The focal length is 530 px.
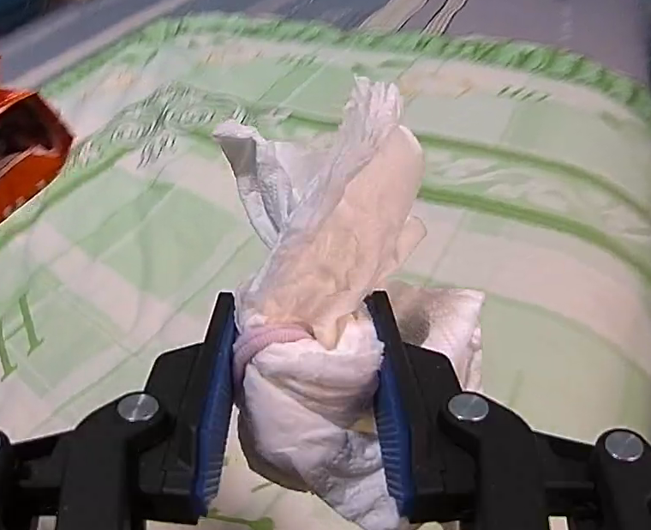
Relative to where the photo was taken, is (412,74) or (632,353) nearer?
(632,353)

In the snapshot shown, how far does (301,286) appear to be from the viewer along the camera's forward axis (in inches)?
4.63

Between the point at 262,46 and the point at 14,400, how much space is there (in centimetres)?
68.0

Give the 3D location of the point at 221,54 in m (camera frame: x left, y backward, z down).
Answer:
(0.175, -0.821, -0.349)

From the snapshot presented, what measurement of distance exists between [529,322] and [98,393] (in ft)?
1.053

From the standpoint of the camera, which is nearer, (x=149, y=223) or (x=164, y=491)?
(x=164, y=491)

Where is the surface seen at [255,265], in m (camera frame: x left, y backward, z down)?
(0.061, -0.461, 0.001)

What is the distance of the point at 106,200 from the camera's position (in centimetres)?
55.5

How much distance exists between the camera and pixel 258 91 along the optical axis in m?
0.702

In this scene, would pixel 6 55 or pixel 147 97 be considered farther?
pixel 6 55

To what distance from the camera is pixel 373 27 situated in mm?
964

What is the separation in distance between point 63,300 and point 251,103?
0.377m

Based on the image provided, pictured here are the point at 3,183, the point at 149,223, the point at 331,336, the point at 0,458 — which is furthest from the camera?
the point at 149,223

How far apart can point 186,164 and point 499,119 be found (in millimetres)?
366

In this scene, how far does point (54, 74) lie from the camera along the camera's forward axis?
3.194 feet

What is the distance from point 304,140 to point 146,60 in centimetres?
43.5

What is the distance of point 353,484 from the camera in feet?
0.372

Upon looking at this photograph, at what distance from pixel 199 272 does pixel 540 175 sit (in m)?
0.333

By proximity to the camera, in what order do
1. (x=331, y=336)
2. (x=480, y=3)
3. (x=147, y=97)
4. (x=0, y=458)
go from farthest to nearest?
(x=480, y=3) → (x=147, y=97) → (x=331, y=336) → (x=0, y=458)

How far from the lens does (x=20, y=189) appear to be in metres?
0.181

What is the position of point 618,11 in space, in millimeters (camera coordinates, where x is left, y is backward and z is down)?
(-696, -982, -553)

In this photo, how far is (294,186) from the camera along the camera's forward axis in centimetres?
13.0

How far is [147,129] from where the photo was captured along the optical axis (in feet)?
2.156
